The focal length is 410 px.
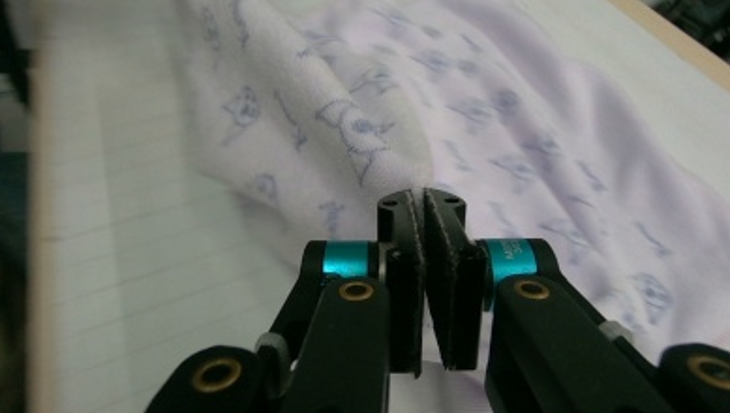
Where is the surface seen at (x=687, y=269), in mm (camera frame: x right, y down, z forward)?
(192, 37, 235)

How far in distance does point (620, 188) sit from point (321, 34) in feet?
0.828

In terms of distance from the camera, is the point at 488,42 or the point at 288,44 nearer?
the point at 288,44

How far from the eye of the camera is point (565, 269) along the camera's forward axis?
9.05 inches

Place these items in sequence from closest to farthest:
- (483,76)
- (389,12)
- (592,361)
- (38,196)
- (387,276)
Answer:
(592,361) < (387,276) < (38,196) < (483,76) < (389,12)

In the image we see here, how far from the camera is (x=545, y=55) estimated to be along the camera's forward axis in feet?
1.111

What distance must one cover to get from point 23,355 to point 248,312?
195 mm

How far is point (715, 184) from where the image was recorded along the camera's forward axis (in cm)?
27.5

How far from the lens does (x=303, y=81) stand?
6.42 inches

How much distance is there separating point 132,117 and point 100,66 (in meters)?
0.065

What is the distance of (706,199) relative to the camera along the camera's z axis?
26.6cm

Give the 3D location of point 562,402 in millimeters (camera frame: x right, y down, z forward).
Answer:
(24, 24, 49)

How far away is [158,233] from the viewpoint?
230 mm

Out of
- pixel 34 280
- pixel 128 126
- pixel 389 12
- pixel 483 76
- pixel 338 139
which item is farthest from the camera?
pixel 389 12

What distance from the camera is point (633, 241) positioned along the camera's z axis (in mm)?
244

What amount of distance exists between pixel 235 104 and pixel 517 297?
15.3 centimetres

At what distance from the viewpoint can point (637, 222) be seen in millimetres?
252

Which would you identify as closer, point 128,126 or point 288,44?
point 288,44

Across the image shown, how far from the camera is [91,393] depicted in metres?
0.183

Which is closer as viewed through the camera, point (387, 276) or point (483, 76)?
point (387, 276)

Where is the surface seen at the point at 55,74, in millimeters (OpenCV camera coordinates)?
(-224, -96, 299)

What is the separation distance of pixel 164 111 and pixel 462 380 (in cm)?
25.3

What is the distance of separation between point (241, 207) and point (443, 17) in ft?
0.843
